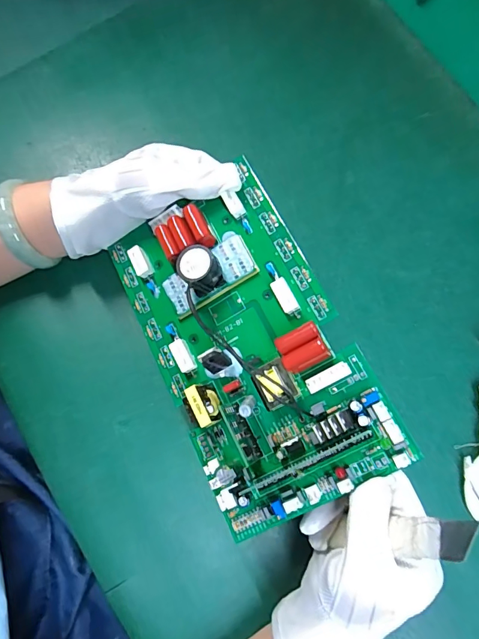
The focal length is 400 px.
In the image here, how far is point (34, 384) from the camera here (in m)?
0.33

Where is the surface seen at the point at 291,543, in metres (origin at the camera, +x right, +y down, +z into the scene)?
(0.040, 0.176, 0.314)

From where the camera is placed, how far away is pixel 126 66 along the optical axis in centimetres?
38.9

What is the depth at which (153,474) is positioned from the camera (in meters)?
0.32

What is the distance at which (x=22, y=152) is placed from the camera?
1.221ft

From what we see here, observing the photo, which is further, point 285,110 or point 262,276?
point 285,110

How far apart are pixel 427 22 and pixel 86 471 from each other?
541 millimetres

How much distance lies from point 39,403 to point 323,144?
34.3cm

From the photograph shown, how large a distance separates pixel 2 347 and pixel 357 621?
0.32m

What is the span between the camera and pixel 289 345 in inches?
9.60

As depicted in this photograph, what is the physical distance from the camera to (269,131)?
0.38 metres

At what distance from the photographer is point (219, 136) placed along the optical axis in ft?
1.23

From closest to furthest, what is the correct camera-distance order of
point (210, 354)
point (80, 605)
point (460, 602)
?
1. point (210, 354)
2. point (460, 602)
3. point (80, 605)

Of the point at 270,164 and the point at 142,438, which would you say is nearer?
the point at 142,438

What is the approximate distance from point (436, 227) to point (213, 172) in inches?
8.81

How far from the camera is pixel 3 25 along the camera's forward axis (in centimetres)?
39.4

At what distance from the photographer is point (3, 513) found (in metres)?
0.35

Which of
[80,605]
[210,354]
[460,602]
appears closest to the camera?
[210,354]

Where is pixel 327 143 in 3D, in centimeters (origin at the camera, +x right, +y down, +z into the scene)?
(8.3, -16.7, 38.2)

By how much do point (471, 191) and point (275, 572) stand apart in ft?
1.23

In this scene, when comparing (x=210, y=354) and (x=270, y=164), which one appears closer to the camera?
(x=210, y=354)

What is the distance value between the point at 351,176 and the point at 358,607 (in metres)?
0.34

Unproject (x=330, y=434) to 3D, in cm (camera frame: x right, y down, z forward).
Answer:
(5.2, 6.6, 23.1)
